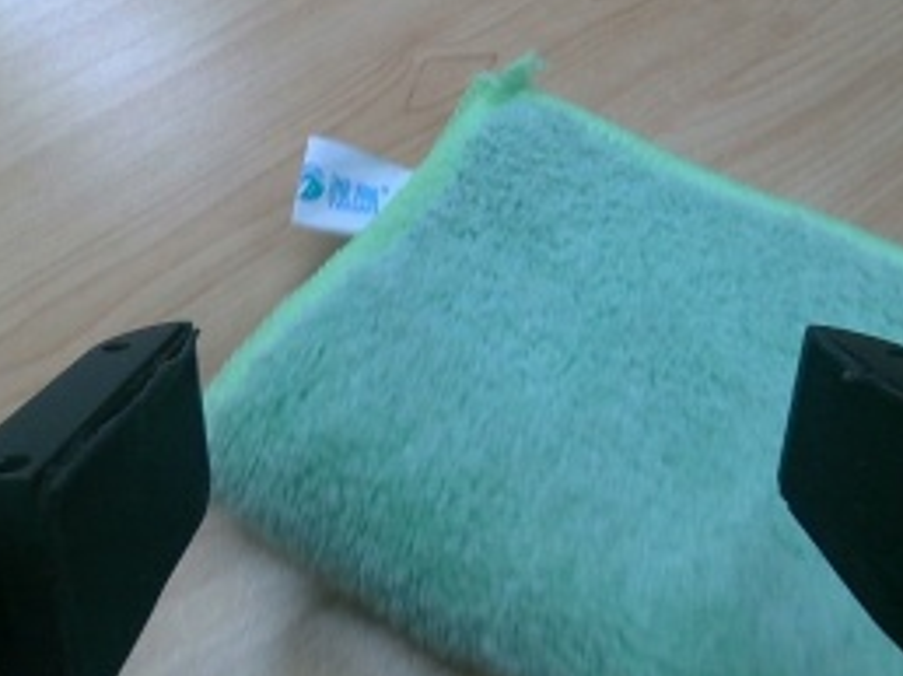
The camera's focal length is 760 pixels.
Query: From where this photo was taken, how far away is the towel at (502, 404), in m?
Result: Approximately 0.155 m.
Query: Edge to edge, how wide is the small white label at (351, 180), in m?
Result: Somewhere near 0.020 m.
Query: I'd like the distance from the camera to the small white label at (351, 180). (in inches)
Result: It's 6.9 in away.
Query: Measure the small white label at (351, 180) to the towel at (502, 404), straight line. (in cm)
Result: About 6.4 cm apart.
